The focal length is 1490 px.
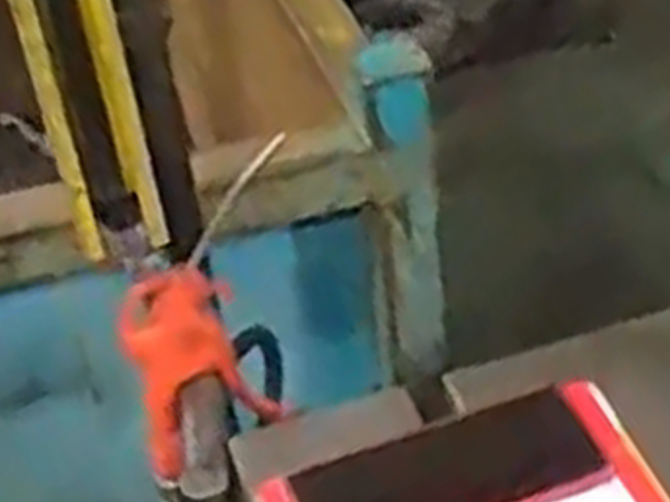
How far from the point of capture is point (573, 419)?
2.705ft

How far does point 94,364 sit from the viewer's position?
1.187 m

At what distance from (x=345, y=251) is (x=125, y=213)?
0.976 ft

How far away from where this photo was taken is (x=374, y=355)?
1189mm

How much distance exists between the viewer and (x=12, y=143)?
2.109m

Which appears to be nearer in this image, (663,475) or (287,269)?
(663,475)

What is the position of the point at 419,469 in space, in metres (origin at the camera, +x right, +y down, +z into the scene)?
(0.048, 0.124, 0.837)

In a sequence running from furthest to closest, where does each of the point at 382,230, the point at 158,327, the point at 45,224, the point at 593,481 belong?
the point at 382,230 → the point at 45,224 → the point at 158,327 → the point at 593,481

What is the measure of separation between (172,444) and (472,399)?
0.195 m

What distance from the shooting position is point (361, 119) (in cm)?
106.7

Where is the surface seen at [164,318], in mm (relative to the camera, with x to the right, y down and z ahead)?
(-98, 39, 865)

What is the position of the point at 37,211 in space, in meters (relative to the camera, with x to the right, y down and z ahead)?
(-0.200, -0.027, 1.017)

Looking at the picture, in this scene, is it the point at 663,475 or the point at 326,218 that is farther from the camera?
the point at 326,218

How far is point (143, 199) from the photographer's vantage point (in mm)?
832

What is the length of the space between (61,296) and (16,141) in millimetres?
1036

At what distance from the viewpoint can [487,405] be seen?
847mm

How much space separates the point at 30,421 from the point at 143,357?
0.366 m

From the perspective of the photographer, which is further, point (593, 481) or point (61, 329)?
point (61, 329)

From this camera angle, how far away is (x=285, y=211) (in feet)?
3.619

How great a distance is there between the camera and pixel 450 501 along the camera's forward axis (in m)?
0.835

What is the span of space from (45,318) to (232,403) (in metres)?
0.270

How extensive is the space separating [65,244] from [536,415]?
15.20 inches

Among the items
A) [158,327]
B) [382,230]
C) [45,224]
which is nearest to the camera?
[158,327]
